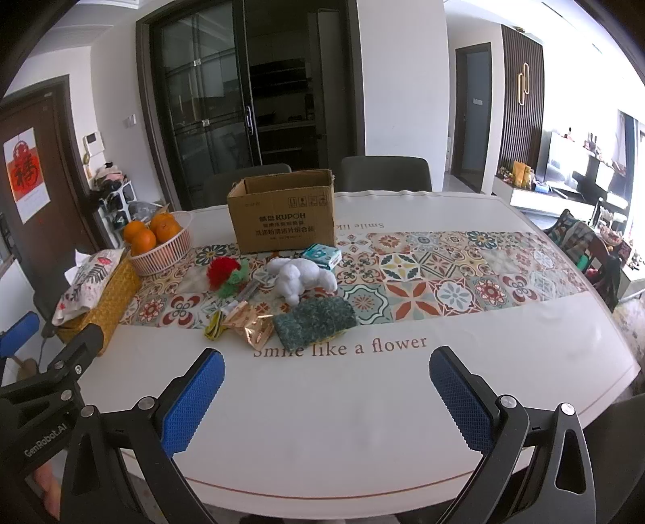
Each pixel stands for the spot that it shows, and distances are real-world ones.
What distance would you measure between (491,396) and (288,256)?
0.534 meters

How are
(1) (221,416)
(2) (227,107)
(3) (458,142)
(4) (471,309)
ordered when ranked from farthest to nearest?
(3) (458,142) → (2) (227,107) → (4) (471,309) → (1) (221,416)

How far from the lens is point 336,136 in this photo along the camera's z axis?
163.2cm

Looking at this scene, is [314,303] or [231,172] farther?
[231,172]

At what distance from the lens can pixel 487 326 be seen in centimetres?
37.4

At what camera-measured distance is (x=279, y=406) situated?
1.001ft

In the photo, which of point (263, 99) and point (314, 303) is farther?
point (263, 99)

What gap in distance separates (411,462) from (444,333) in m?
0.218

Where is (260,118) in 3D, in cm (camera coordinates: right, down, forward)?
(-95.7, -231.1, 297.9)

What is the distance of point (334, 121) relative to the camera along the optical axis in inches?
61.15

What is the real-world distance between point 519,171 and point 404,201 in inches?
90.17

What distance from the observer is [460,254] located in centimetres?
53.8

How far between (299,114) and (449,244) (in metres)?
3.378

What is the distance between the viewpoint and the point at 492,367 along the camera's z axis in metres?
0.312

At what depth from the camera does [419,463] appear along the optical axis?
0.745ft

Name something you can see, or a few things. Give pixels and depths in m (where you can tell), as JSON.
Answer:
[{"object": "gold wrapper", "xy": [249, 326], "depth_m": 0.379}, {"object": "open cardboard box", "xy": [284, 217], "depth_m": 0.527}, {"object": "white plush toy", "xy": [300, 277], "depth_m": 0.438}, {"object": "teal packet", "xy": [322, 255], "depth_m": 0.517}, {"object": "wicker tissue box", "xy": [96, 298]}, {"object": "dark green sponge cloth", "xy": [315, 320], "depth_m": 0.390}]

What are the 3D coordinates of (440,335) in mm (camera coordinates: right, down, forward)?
(190, 95, 375)

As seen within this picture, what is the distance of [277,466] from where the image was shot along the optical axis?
23.8 centimetres
